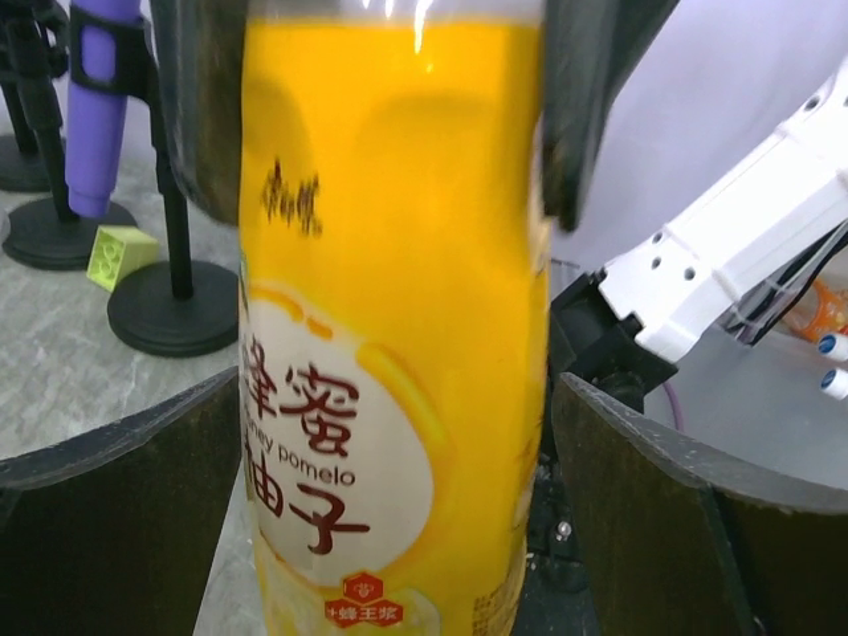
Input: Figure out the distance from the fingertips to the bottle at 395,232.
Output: 3 in
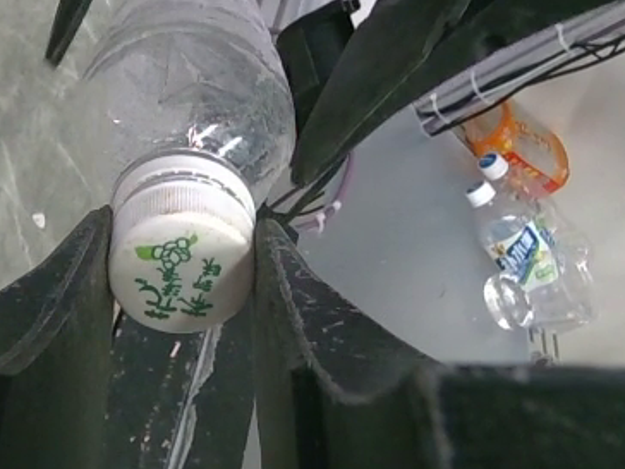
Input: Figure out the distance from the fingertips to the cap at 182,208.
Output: 1 in
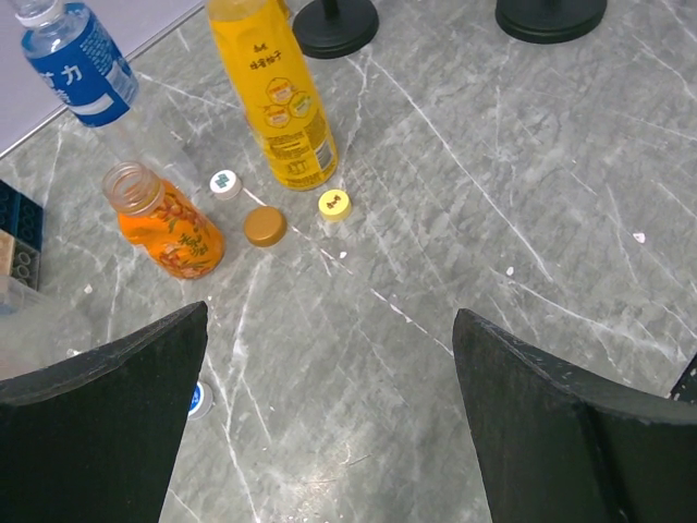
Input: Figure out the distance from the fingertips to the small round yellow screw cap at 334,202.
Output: 10 in
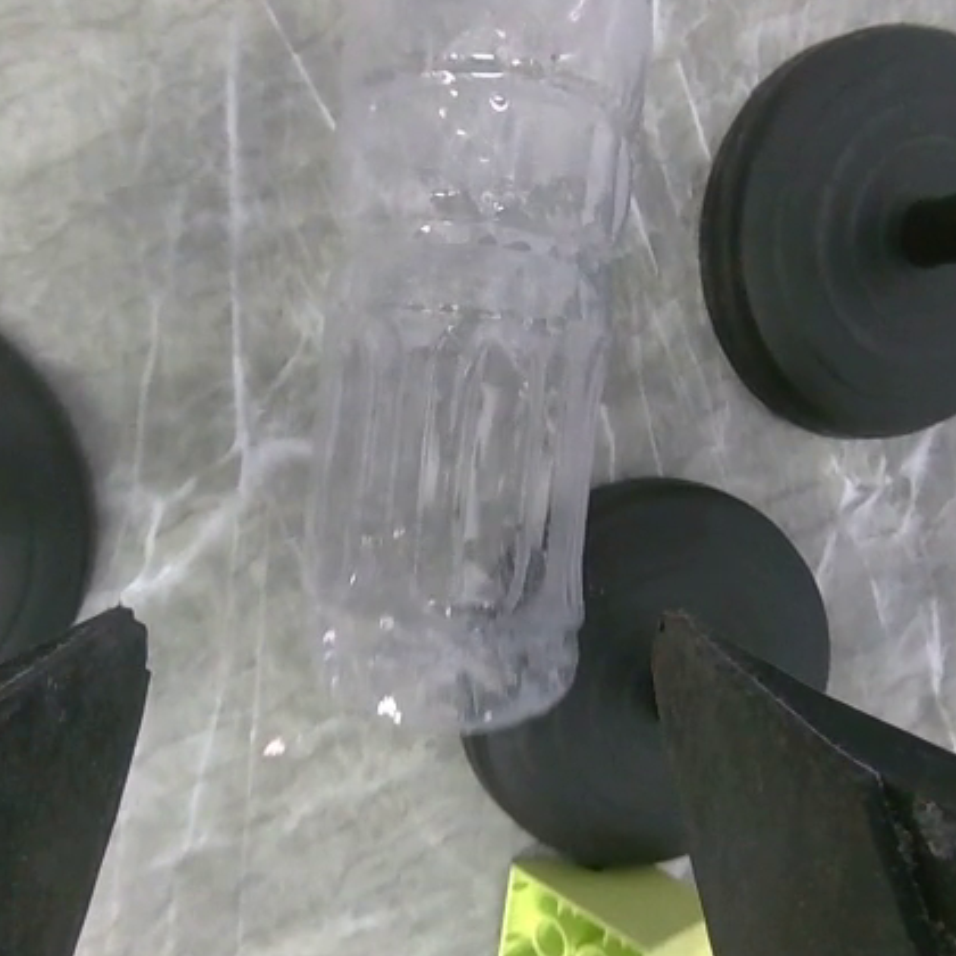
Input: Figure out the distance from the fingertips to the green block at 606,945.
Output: 5 in
